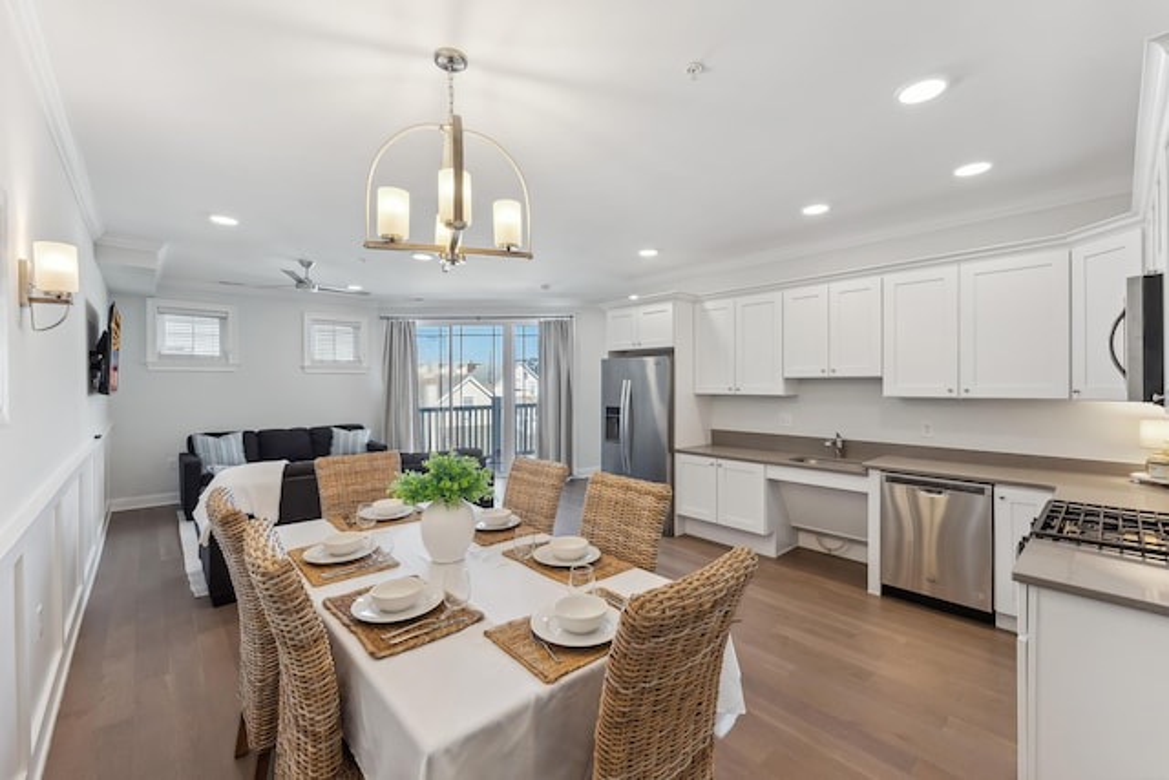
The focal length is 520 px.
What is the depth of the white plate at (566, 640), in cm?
139.6
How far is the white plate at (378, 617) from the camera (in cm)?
151.7
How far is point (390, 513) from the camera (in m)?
2.488
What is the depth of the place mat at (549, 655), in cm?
131.4
